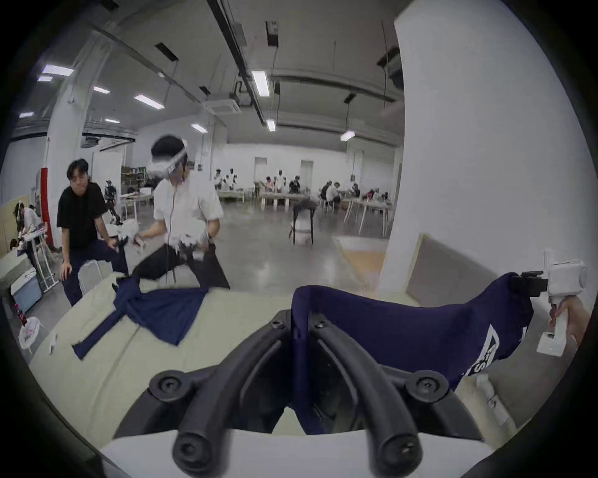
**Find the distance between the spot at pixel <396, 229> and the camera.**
1.29 m.

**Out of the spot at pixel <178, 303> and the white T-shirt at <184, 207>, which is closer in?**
The spot at pixel <178, 303>.

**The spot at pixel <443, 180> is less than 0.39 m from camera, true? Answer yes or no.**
No.

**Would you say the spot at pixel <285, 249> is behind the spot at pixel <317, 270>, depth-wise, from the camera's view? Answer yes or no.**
Yes.

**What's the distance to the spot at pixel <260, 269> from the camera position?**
2.22 m.

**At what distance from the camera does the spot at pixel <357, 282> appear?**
2.09 m.

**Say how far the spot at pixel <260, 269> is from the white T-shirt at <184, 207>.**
1.47 m.

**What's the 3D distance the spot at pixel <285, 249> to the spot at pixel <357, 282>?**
1.28 m.

